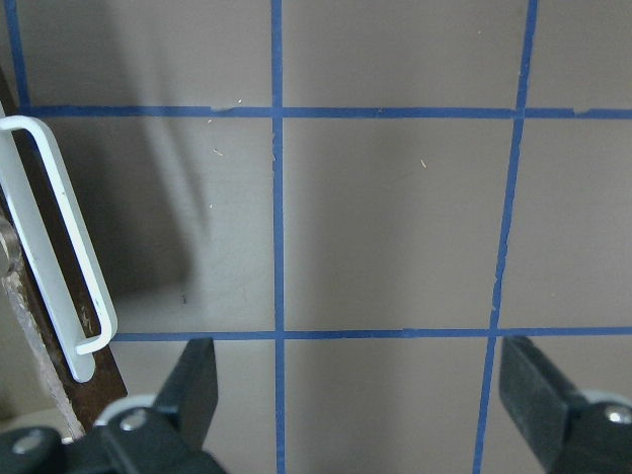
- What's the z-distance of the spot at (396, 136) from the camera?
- From the viewpoint of this photo, the spot at (396, 136) is 46.4cm away.
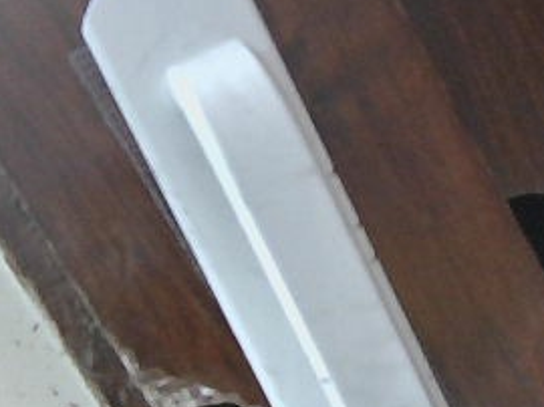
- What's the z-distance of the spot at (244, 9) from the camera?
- From the viewpoint of this photo, the spot at (244, 9) is 16.3cm away.
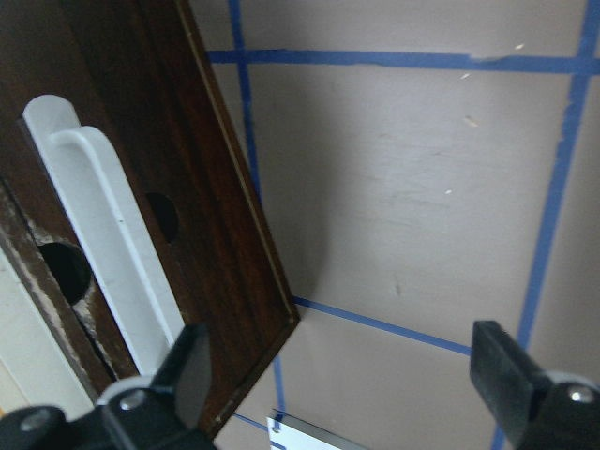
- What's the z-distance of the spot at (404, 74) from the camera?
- From the viewpoint of this photo, the spot at (404, 74) is 30.1cm away.
